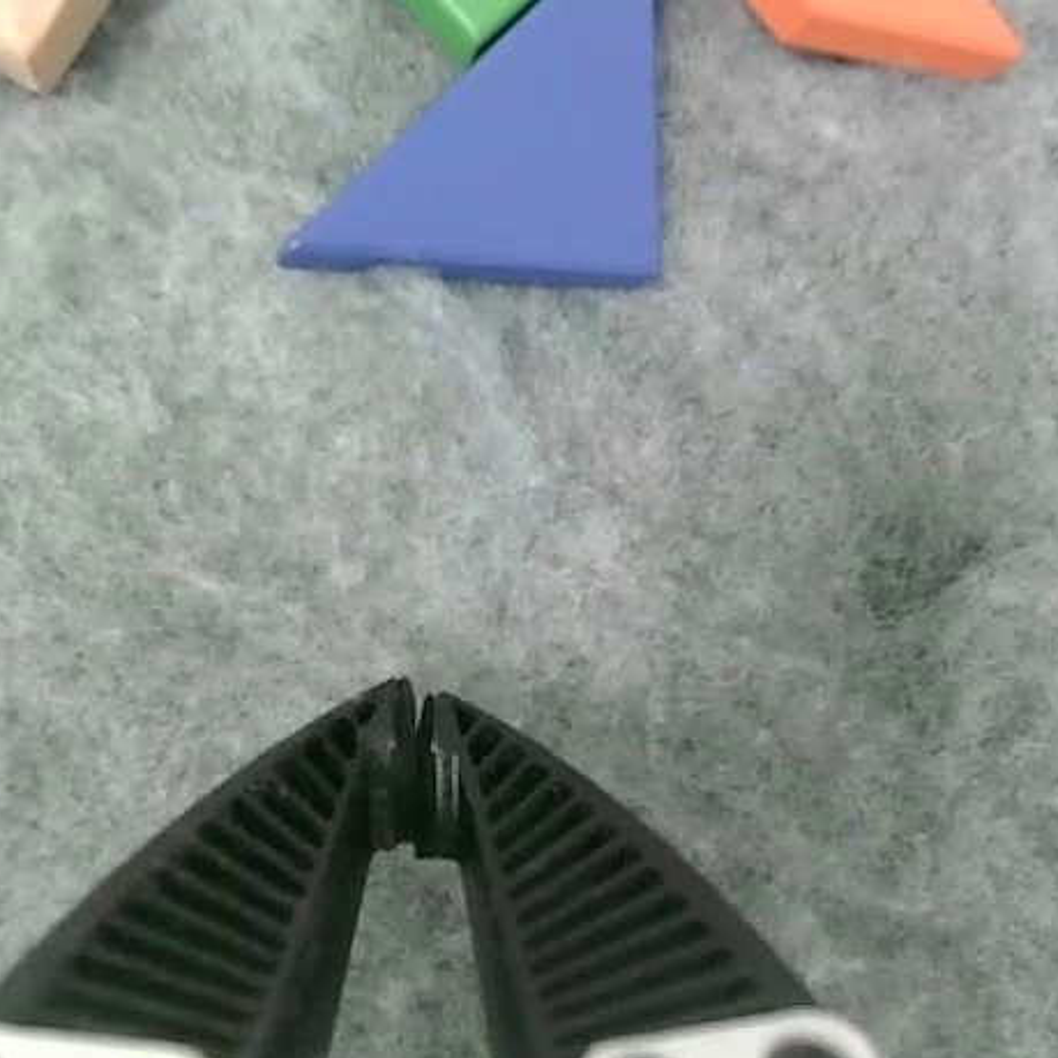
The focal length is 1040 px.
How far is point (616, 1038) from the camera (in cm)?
7.6
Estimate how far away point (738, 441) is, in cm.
14.4
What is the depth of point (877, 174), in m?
0.150
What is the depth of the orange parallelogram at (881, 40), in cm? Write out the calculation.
Real size: about 3.5 cm
Opposite edges: (780, 40), (1019, 40)
Size in pixels = 1019 - 780 = 239 px
Depth = focal length * real size / size in pixels = 1040 * 3.5 / 239 = 15.2 cm
